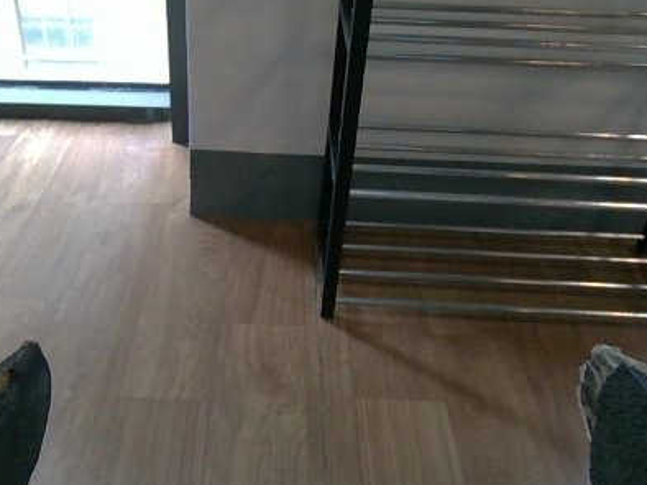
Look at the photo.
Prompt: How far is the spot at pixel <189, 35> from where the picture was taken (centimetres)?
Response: 85.2 centimetres.

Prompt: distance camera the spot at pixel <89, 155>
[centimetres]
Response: 122.2 centimetres.

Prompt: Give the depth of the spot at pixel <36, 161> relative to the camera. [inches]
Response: 46.7 inches.

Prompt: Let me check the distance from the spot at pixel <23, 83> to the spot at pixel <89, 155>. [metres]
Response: 0.382 metres.

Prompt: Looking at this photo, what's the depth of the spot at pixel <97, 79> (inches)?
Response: 58.1 inches.

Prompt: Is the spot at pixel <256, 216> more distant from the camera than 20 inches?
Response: Yes.

